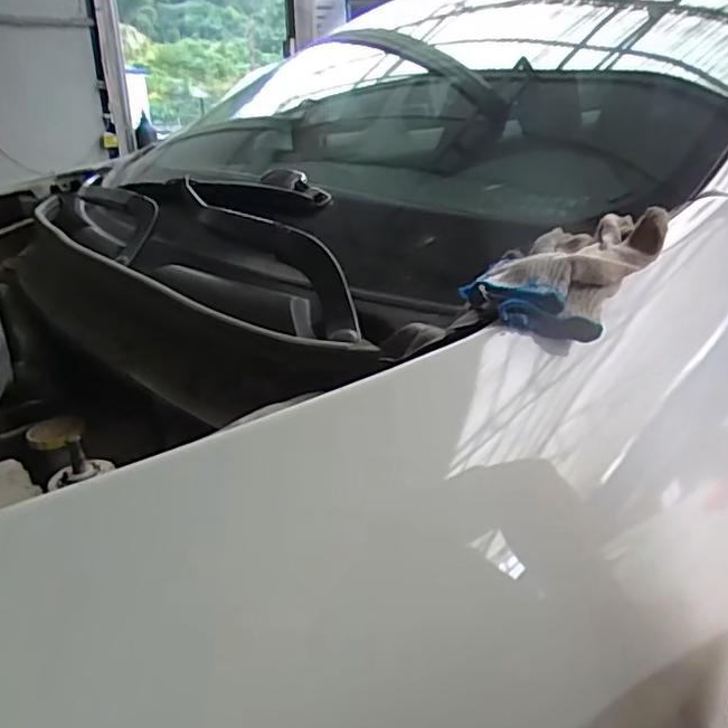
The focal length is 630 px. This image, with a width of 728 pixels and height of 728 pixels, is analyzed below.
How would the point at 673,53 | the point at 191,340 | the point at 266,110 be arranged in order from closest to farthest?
the point at 191,340, the point at 673,53, the point at 266,110

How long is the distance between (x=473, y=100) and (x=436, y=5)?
39.6 centimetres

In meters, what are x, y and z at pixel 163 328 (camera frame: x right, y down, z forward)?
(-0.206, -0.037, 0.658)

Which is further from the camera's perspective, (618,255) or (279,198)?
(279,198)

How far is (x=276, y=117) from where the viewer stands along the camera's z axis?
2145mm

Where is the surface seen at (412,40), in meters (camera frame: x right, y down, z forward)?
(0.142, -0.953, 1.853)

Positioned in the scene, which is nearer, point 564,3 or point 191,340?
point 191,340

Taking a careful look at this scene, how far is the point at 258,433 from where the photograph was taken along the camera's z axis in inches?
14.38

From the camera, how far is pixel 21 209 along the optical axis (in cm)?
155.4

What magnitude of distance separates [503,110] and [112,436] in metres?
1.74

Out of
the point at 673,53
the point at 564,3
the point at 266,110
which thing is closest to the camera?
the point at 673,53

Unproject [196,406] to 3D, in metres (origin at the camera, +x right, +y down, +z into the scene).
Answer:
(-0.161, 0.041, 0.616)

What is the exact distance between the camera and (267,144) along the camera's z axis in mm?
2242

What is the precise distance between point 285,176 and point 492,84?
4.293 feet

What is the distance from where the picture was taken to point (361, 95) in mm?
1946

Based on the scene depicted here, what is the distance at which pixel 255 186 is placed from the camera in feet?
2.77

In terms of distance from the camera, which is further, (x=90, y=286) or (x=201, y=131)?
(x=201, y=131)

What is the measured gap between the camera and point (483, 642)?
0.51 m

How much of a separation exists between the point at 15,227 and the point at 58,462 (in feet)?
3.22

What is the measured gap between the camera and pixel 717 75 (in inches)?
63.29

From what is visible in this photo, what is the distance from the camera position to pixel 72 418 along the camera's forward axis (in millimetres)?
745

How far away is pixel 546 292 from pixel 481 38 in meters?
1.64

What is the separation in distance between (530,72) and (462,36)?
0.22 metres
